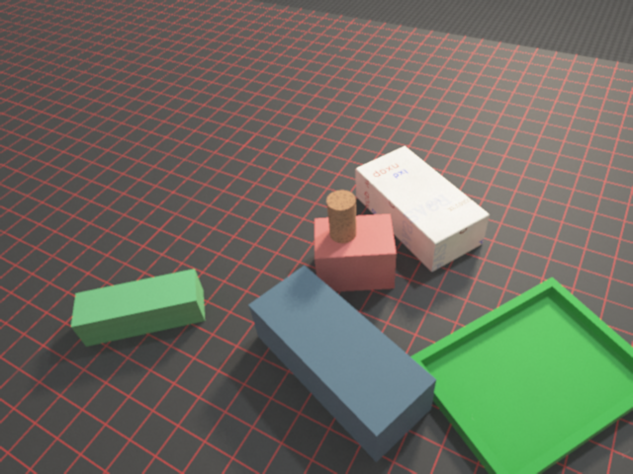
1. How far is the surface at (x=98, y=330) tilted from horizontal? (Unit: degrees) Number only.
90
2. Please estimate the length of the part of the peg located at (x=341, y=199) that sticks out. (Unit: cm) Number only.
4
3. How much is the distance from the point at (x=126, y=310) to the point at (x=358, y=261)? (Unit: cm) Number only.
18
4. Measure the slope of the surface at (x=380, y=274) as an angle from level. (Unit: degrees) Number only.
90
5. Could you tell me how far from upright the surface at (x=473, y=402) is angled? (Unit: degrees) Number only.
90
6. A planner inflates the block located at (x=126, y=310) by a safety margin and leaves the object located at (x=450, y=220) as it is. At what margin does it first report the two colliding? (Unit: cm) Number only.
17
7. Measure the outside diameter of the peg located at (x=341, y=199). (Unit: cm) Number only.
2
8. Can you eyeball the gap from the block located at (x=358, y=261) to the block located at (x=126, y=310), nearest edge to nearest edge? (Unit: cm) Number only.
9
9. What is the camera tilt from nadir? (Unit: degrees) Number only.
43
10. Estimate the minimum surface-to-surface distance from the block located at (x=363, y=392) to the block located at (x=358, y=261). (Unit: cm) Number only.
1
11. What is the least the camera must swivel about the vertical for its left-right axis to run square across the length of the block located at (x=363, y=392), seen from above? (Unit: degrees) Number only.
36
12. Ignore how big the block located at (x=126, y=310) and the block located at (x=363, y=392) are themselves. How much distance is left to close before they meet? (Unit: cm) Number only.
5
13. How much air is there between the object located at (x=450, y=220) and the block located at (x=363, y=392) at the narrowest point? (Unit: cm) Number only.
9
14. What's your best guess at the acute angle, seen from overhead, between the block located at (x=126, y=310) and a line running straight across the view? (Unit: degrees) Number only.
12
